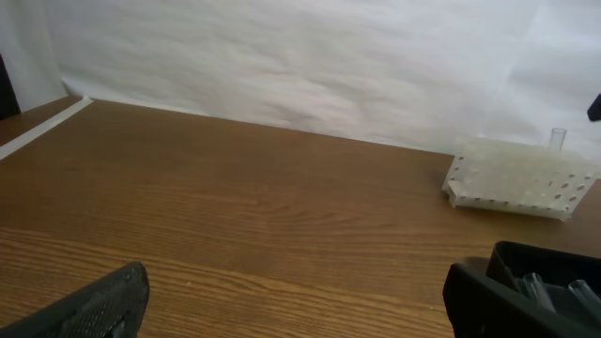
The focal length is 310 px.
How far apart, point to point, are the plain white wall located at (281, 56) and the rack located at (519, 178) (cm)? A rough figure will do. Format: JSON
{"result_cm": 44}
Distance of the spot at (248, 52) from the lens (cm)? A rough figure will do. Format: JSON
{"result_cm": 58}
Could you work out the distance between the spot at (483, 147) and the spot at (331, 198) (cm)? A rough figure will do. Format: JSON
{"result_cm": 23}
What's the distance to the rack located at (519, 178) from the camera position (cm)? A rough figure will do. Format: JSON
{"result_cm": 43}
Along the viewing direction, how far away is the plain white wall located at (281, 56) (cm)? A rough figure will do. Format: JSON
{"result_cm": 57}
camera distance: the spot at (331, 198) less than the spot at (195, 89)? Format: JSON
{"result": true}
